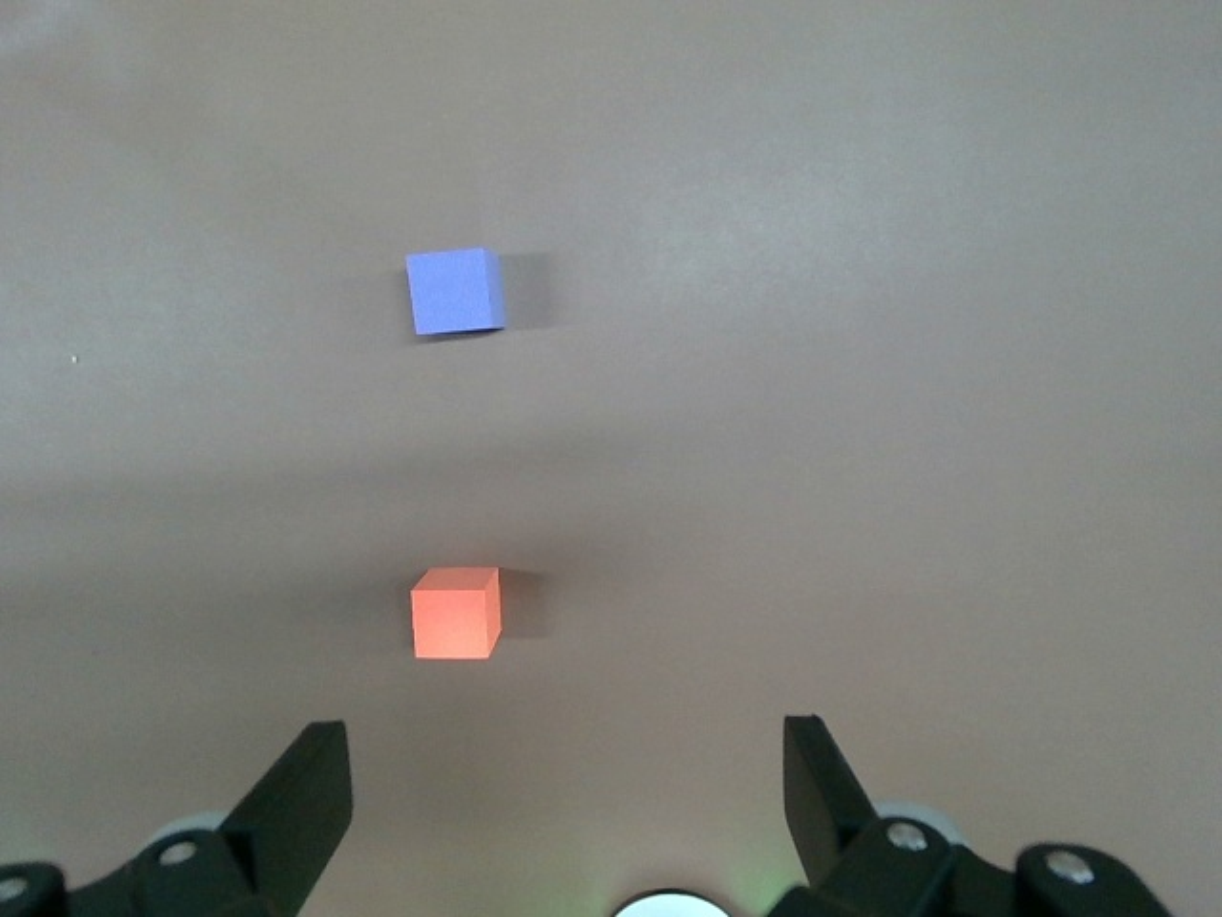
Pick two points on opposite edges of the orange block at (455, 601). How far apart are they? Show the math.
Actual size ~ 7.7 cm
Endpoints: (455, 568), (455, 658)
Size in the image = 658 - 568 = 90 px
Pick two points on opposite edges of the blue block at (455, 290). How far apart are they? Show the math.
Actual size ~ 6.0 cm
Endpoints: (451, 250), (459, 330)
Size in the image = sqrt((459 - 451)**2 + (330 - 250)**2) = 80 px
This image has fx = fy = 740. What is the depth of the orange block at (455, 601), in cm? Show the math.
Distance = focal length * actual size / size in the image = 740 * 7.7 / 90 = 63.3 cm
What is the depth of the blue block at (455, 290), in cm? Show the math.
Distance = focal length * actual size / size in the image = 740 * 6.0 / 80 = 55.5 cm
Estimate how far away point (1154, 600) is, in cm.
64.8
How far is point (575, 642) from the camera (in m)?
0.678
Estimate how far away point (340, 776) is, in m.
0.153
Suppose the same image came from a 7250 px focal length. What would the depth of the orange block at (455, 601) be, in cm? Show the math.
Distance = focal length * actual size / size in the image = 7250 * 7.7 / 90 = 620.3 cm
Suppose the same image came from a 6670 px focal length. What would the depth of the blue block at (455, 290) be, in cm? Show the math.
Distance = focal length * actual size / size in the image = 6670 * 6.0 / 80 = 500.2 cm
